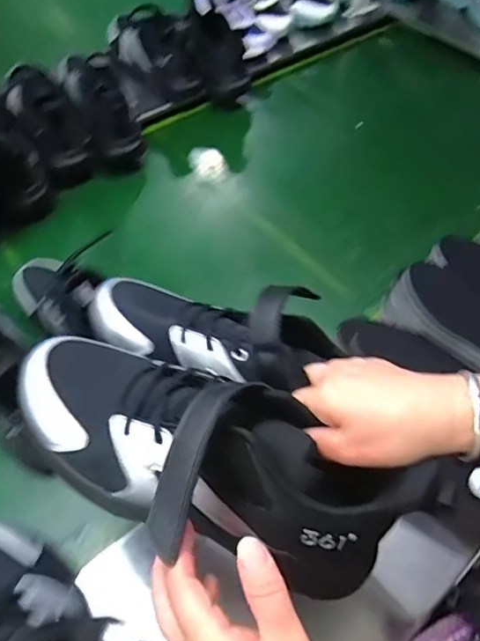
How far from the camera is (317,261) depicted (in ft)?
2.394

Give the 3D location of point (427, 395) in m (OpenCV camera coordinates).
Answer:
(0.116, 0.046, 0.313)

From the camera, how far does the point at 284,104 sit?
103.7cm

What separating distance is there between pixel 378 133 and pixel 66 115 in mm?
628

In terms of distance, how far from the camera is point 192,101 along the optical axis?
882 millimetres

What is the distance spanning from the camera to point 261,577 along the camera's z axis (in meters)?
0.257

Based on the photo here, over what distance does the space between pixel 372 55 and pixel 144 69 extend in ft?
1.570

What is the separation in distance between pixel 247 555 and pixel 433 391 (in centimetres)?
14.9

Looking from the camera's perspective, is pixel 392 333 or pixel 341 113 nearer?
pixel 392 333

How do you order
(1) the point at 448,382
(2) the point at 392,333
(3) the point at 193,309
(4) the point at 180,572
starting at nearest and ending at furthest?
1. (4) the point at 180,572
2. (1) the point at 448,382
3. (3) the point at 193,309
4. (2) the point at 392,333

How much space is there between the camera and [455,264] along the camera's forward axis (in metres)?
0.601

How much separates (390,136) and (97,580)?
3.208 ft

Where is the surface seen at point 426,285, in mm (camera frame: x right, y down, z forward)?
(214, -40, 580)

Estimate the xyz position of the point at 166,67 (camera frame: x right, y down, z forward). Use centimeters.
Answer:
(-12.4, -42.6, 84.2)

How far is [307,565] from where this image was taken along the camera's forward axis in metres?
0.330

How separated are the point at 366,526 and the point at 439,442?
6.7cm

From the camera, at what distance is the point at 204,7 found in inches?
33.36

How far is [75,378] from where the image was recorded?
14.05 inches

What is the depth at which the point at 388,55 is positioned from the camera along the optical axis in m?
1.028

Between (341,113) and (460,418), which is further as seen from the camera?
(341,113)

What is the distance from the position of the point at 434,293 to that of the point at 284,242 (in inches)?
9.65

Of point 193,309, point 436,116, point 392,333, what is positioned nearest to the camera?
point 193,309
